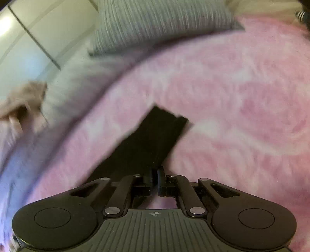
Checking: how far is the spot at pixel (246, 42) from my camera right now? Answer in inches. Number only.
7.4
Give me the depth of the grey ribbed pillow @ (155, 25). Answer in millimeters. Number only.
265
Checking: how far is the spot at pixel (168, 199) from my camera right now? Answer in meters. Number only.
0.129
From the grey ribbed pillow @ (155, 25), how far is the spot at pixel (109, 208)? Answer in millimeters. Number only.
363
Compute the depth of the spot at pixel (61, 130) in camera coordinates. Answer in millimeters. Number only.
338
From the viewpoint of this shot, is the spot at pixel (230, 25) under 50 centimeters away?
Yes
